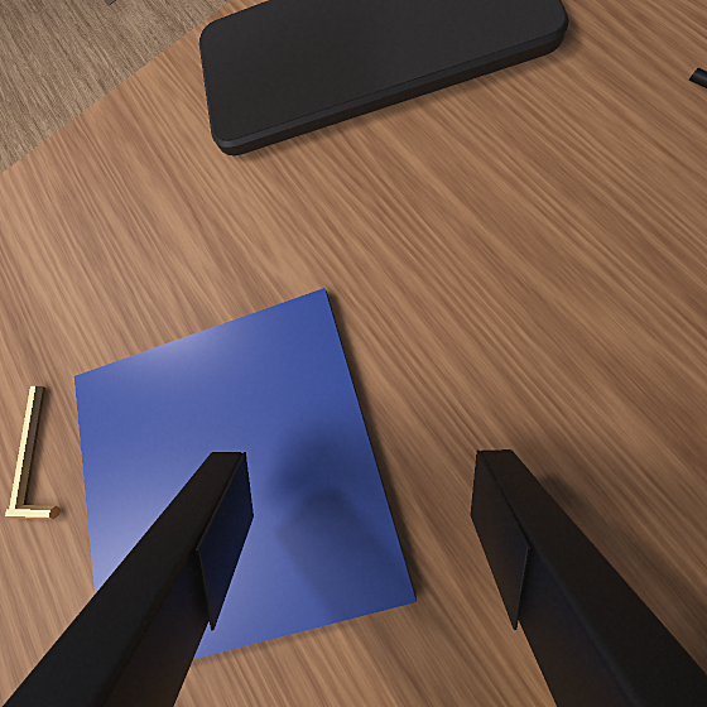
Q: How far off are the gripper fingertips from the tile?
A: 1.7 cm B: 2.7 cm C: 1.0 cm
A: B
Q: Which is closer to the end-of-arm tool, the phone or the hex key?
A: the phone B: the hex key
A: B
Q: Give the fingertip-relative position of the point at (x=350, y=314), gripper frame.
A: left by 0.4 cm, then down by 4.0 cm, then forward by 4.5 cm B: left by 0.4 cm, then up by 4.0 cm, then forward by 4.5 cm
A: B
